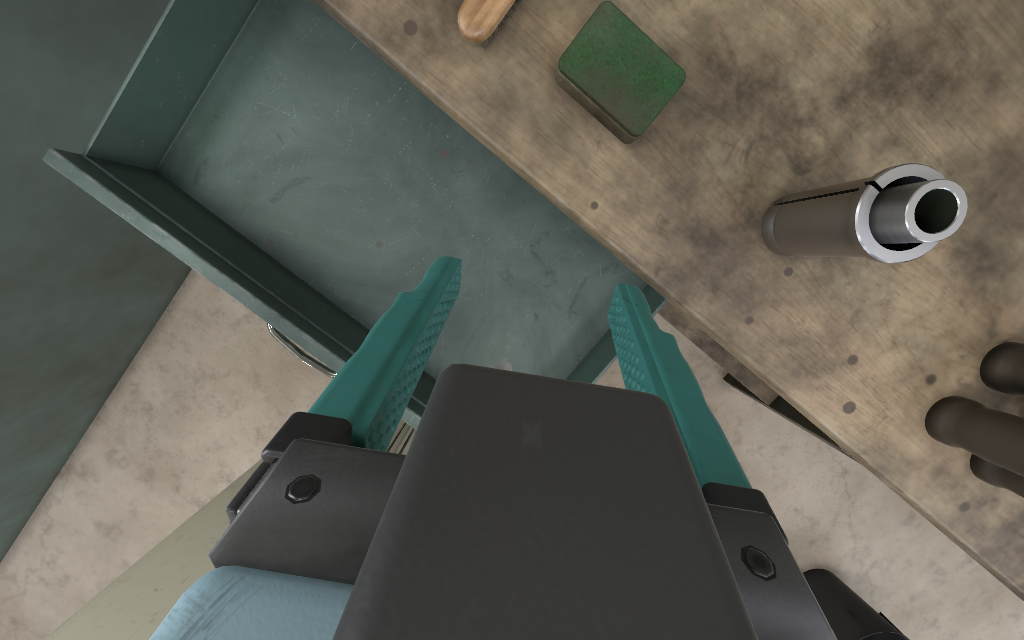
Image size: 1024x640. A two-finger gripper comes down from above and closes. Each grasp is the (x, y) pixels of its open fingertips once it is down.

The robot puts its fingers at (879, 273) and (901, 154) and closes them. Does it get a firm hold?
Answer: Yes

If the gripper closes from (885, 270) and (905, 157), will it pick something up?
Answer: Yes

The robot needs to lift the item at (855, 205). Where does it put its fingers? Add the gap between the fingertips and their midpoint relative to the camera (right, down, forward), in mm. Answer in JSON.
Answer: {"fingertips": [[881, 270], [889, 158]], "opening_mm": 79, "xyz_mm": [270, -75, 274]}

